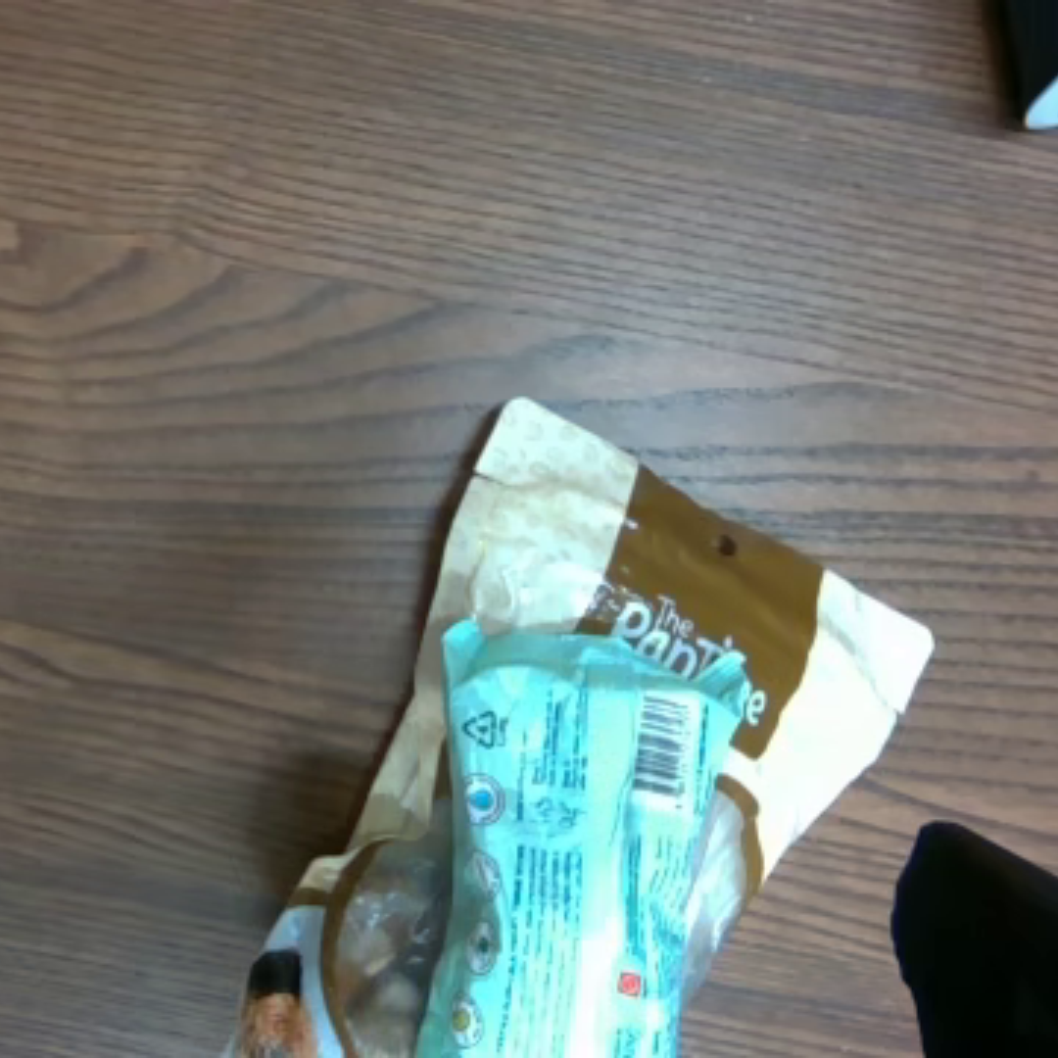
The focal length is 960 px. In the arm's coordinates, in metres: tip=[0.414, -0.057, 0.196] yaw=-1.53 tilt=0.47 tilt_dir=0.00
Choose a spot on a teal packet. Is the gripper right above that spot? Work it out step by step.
Teal packet: pixel (580, 824)
Spot straight below the gripper: (403, 650)
Gap right in the image ≈ 0.045 m
Gap up in the image ≈ -0.037 m
Image right, in the arm's axes = (cos(yaw), sin(yaw)) = (cos(-1.53), sin(-1.53)) = (0.041, -0.999)
Image up, in the arm's axes = (-sin(yaw), cos(yaw)) = (0.999, 0.041)
Move = gap right × image right + gap up × image up = 0.045 × (0.041, -0.999) + (-0.037) × (0.999, 0.041) = (-0.035, -0.046) m
New position = tip + move = (0.414, -0.057) + (-0.035, -0.046) = (0.379, -0.103) m
Length of the move = √((-0.035)² + (-0.046)²) = 0.058 m
Lined up (within 0.02 m)? 0.058 ≥ 0.02, so no
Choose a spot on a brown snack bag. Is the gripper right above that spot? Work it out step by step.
Brown snack bag: pixel (727, 601)
Spot straight below the gripper: (403, 650)
Gap right in the image ≈ 0.090 m
Gap up in the image ≈ 0.017 m
Image right, in the arm's axes = (cos(yaw), sin(yaw)) = (cos(-1.53), sin(-1.53)) = (0.041, -0.999)
Image up, in the arm's axes = (-sin(yaw), cos(yaw)) = (0.999, 0.041)
Move = gap right × image right + gap up × image up = 0.090 × (0.041, -0.999) + 0.017 × (0.999, 0.041) = (0.021, -0.089) m
New position = tip + move = (0.414, -0.057) + (0.021, -0.089) = (0.435, -0.146) m
Length of the move = √(0.021² + (-0.089)²) = 0.091 m
Lined up (within 0.02 m)? 0.091 ≥ 0.02, so no
